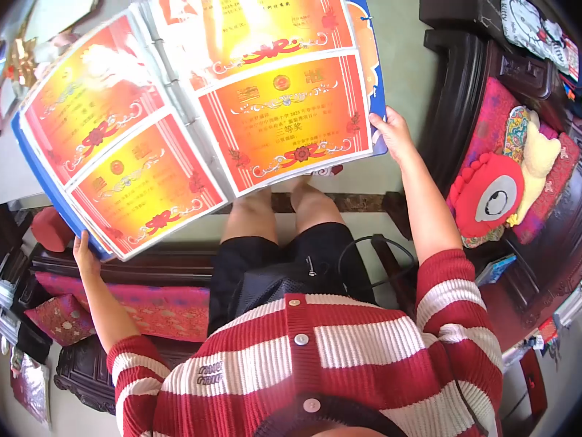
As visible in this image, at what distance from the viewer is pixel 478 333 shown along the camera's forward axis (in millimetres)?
150

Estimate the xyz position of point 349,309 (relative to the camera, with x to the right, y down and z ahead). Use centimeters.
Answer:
(6.6, 10.2, 23.1)

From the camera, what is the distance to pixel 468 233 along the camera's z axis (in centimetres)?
69.3

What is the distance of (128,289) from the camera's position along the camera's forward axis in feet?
2.38

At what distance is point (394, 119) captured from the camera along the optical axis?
14.54 inches

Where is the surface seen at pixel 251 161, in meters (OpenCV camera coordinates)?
(-0.073, -0.106, 0.404)

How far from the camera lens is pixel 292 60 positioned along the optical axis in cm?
30.1

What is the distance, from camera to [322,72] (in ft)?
1.06

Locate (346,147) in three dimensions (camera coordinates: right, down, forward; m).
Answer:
(0.111, -0.141, 0.420)

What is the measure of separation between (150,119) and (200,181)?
14.8 centimetres

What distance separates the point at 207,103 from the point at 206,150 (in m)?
0.09

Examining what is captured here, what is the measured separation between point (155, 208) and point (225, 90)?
25.6cm

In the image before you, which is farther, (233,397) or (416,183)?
(416,183)

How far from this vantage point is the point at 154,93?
0.26 m

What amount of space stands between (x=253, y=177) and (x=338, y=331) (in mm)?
317

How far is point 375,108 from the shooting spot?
373 millimetres

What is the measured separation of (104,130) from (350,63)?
438 mm

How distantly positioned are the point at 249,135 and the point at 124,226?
1.040 ft

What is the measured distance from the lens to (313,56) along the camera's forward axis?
29.9cm

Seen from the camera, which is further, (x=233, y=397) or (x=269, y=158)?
(x=269, y=158)
